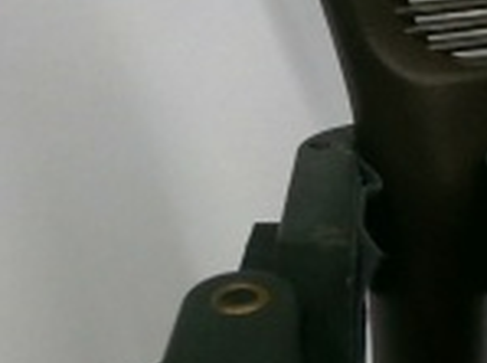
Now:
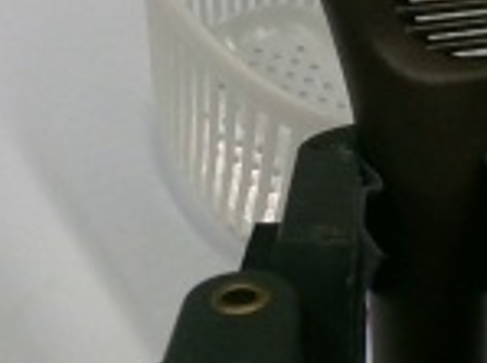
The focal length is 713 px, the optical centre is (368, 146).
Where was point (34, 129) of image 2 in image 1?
out of view
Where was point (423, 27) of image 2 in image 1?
moved
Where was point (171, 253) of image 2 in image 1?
out of view
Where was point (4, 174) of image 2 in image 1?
out of view
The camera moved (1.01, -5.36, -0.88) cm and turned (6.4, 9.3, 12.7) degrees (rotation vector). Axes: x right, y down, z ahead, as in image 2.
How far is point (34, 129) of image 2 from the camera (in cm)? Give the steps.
Match in image 1: out of view, so can't triangulate
Depth ≈ 26.5 cm
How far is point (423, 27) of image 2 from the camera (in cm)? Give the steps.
Match in image 1: it moved, so can't triangulate
Depth ≈ 7.8 cm
